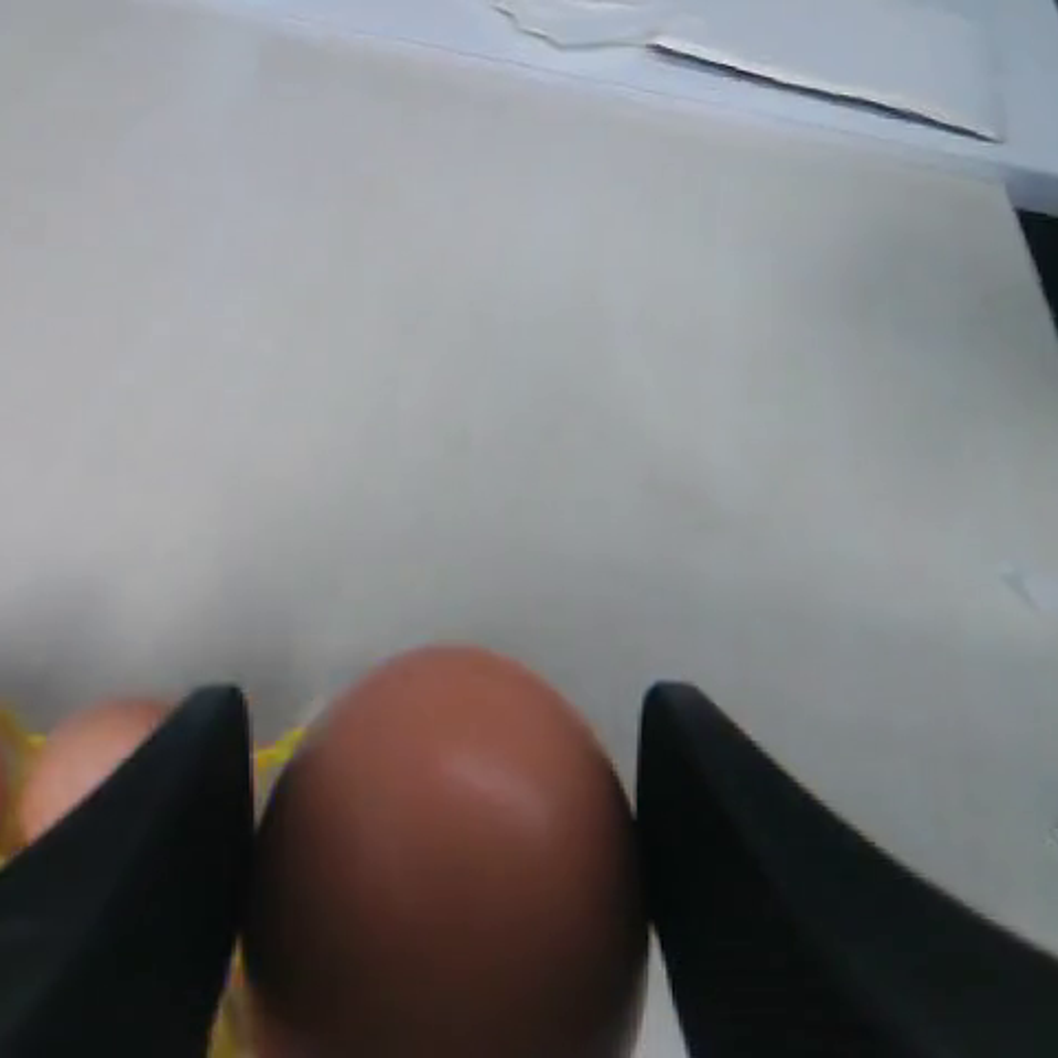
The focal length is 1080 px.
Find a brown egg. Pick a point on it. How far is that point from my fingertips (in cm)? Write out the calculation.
Where the fingertips would meet: pixel (445, 769), depth ≈ 12.0 cm
Brown egg: pixel (446, 909), depth ≈ 9.8 cm
Ahead = object depth - fingertip depth = 9.8 - 12.0 = -2.2 cm
Right of the fingertips ≈ 0.0 cm
Down from the fingertips ≈ 0.7 cm
Straight-line distance = √(ahead² + right² + down²) = √((-2.2)² + 0.0² + 0.7²) = 2.3 cm
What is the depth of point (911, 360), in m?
0.486
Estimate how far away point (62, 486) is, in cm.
37.4
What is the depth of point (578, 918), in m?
0.101
